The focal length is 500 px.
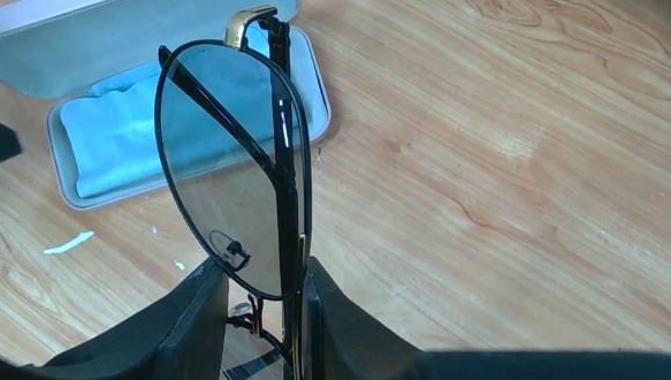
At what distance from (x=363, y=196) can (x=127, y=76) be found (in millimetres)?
152

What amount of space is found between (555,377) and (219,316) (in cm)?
10.1

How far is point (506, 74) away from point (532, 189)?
0.066 metres

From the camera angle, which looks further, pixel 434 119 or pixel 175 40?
pixel 434 119

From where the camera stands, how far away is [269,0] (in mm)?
256

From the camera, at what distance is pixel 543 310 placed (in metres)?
0.274

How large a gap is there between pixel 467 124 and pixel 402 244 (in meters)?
0.076

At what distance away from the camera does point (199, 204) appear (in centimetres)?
13.2

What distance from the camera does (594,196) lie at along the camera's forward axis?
280mm

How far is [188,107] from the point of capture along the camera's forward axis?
126 mm

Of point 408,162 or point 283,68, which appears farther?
point 408,162

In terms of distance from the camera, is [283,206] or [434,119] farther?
[434,119]

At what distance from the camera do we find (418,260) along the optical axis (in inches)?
10.96

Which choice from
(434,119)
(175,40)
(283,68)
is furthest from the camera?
(434,119)

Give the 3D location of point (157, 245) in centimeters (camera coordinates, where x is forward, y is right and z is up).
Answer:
(28.2, -10.5, -3.3)

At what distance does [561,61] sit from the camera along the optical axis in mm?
288

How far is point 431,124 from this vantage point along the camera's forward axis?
286mm

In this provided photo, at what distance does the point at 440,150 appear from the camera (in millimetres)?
285

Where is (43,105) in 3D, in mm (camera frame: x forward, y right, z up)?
(293, -183, 53)

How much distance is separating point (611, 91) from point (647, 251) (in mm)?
88

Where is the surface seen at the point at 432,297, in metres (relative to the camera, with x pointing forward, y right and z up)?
(0.276, 0.052, -0.059)

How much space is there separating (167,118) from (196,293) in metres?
0.048

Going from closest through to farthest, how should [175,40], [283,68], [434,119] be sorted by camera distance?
1. [283,68]
2. [175,40]
3. [434,119]
